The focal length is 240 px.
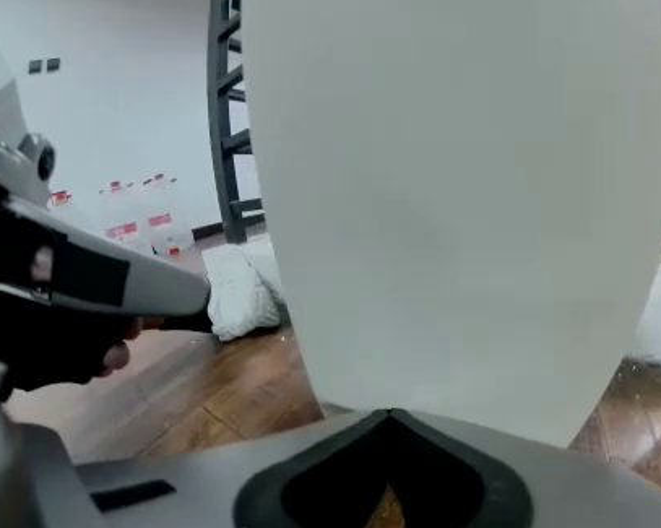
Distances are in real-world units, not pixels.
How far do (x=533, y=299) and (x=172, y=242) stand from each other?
1.91 meters

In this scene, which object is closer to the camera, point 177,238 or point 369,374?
point 369,374

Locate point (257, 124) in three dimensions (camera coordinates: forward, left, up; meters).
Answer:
(0.102, 0.033, 0.060)

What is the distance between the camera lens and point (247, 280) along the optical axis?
0.42 metres

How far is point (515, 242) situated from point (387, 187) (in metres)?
0.05

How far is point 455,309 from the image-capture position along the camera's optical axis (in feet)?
0.27

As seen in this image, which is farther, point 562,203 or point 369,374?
point 369,374

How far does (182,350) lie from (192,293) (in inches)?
14.97

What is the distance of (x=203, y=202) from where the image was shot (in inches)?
71.01

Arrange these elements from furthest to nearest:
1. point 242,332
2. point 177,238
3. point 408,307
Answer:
point 177,238 → point 242,332 → point 408,307

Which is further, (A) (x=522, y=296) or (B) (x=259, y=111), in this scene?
(B) (x=259, y=111)

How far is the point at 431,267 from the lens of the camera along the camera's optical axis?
8.3cm

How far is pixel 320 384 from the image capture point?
0.443 ft

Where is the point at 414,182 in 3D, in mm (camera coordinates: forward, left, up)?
(77, -27, 28)

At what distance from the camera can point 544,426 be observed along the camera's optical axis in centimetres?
7.3

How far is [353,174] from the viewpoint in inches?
3.45

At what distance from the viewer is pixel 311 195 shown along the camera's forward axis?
9.9 centimetres

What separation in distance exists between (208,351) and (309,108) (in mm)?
415

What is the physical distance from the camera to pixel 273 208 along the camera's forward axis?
11.1cm

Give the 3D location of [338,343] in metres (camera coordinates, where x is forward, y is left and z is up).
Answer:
(0.117, -0.003, -0.039)

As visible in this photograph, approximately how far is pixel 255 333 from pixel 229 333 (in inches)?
1.81

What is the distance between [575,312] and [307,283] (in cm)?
11.1

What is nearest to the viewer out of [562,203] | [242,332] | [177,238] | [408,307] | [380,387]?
[562,203]
